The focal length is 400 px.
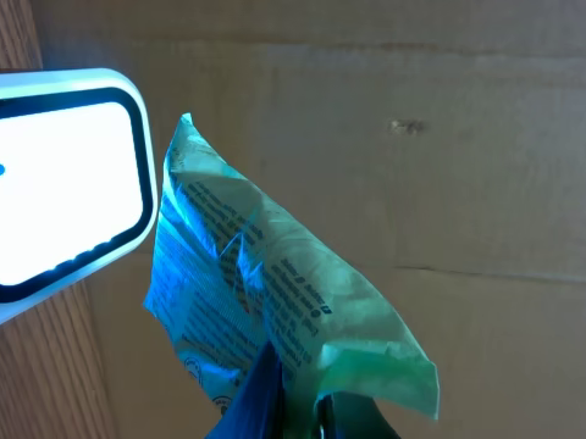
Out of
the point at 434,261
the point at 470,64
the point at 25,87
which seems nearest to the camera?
the point at 25,87

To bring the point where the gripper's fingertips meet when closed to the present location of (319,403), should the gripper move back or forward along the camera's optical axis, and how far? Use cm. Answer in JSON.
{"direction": "back", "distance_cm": 2.3}

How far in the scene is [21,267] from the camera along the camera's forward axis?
0.499ft

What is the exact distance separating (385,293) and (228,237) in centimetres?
22.5

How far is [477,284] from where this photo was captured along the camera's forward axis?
11.20 inches

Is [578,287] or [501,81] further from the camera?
[578,287]

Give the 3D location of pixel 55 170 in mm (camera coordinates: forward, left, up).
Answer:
(159, 95, 20)

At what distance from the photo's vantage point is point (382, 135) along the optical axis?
10.23 inches

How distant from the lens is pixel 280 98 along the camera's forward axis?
0.854ft

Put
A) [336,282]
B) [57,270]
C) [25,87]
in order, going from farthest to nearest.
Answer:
[57,270] > [25,87] > [336,282]

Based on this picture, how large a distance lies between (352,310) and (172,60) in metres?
0.235

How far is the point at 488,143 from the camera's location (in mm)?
252

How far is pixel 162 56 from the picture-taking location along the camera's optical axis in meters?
0.260

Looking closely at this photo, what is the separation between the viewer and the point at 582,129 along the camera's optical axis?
0.240 m

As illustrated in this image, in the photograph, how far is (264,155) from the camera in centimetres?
27.5

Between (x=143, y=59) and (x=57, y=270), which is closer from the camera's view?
(x=57, y=270)

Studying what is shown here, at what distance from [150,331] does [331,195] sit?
0.610 feet

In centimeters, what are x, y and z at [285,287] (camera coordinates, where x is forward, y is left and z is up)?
(8.4, 0.2, -1.4)

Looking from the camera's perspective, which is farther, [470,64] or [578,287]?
[578,287]

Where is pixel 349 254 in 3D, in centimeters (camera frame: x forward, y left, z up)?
(29.3, -4.2, -2.6)

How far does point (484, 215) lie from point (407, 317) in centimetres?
9.6

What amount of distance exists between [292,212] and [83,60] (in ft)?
0.566

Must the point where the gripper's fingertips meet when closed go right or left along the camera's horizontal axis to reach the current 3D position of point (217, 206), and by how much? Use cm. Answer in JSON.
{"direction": "left", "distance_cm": 2.2}

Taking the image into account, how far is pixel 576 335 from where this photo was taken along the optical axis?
0.922ft

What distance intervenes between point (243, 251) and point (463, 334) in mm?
262

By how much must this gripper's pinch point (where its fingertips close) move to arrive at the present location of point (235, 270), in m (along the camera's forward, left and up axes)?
(0.001, 0.016, 0.022)

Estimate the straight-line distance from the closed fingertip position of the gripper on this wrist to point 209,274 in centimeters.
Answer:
3.2
